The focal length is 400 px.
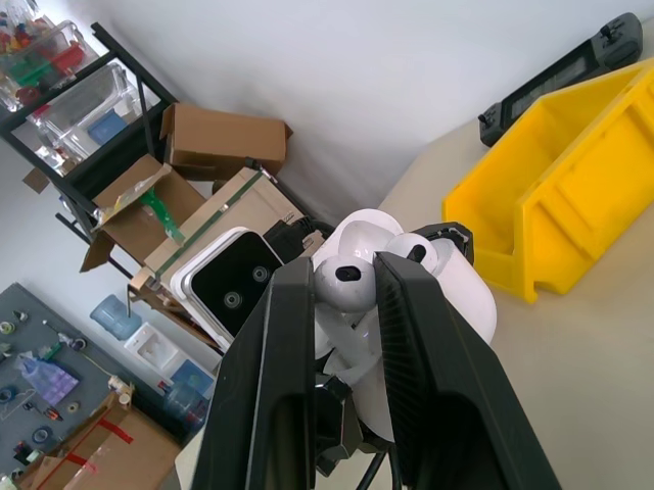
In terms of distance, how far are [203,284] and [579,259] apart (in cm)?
25.7

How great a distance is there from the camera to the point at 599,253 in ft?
0.929

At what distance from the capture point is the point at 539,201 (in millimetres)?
264

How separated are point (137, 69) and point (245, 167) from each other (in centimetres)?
56.3

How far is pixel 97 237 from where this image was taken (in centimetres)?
100.1

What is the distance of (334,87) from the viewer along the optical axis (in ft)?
3.079

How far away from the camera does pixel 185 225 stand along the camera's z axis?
3.334 ft

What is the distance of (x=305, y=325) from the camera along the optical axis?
0.068 meters

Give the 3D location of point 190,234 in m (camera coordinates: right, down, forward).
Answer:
(-0.333, -0.027, 1.020)

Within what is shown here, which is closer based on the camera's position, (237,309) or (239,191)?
(237,309)

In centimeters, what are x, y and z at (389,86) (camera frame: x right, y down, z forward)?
(14.1, -33.2, 83.9)

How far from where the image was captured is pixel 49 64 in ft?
4.045

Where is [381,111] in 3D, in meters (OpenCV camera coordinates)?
(0.134, -0.300, 0.906)

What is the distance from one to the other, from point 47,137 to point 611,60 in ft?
4.818

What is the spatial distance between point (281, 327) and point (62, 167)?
1489 millimetres

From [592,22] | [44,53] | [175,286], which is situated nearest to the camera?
[175,286]

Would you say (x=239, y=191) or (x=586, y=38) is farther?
(x=239, y=191)

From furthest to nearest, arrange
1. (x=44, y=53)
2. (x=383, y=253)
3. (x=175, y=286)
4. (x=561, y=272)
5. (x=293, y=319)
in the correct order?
(x=44, y=53) > (x=561, y=272) > (x=175, y=286) > (x=383, y=253) > (x=293, y=319)

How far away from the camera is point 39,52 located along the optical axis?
122.5 centimetres

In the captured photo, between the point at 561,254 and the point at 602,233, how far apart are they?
1.39 inches

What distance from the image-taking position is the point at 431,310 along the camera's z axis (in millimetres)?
70

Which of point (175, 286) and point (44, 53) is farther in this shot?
point (44, 53)
